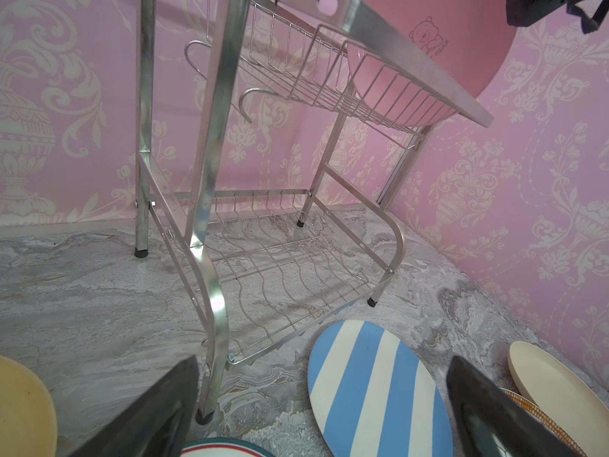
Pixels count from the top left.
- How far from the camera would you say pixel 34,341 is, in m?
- Around 0.27 m.
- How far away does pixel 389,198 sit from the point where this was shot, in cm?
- Pixel 389,198 sits about 44 cm away.
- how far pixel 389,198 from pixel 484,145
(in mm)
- Close to 483 mm.
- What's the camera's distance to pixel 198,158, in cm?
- 18 cm.
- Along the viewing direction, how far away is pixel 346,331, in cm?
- I'd estimate 40 cm.
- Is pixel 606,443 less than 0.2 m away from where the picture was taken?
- No
